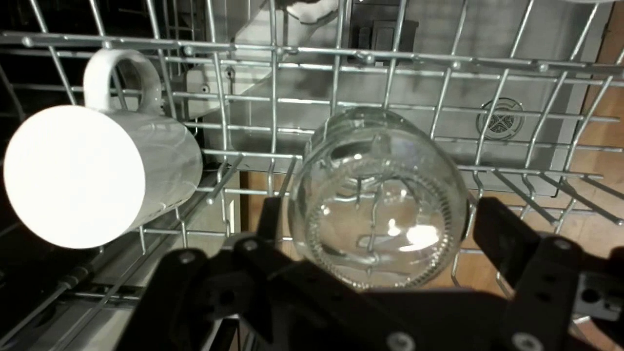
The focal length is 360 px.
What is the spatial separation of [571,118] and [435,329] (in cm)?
26.4

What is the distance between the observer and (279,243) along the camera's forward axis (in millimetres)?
132

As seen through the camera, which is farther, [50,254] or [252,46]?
[50,254]

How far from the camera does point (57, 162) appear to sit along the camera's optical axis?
200 mm

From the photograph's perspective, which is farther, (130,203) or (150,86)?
(150,86)

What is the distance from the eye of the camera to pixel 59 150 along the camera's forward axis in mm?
199

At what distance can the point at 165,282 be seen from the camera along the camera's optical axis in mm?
96

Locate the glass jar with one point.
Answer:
[380, 146]

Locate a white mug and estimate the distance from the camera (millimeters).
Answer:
[73, 176], 201 millimeters

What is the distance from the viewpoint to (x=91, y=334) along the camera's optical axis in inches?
12.00

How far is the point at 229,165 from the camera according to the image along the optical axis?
31.2 cm

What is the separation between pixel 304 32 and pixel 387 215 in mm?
195

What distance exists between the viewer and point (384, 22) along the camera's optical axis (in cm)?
26.9

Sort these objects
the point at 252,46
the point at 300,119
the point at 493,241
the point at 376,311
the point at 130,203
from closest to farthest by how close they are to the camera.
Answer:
1. the point at 376,311
2. the point at 493,241
3. the point at 130,203
4. the point at 252,46
5. the point at 300,119

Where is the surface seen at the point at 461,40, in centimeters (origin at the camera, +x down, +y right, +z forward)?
(-10.5, 11.4, 27.6)

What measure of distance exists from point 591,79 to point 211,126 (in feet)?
0.944

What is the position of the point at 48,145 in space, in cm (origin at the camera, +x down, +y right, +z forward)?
(-1.7, -14.8, 19.9)

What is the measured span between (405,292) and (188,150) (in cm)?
21.7

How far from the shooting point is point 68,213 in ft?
0.669
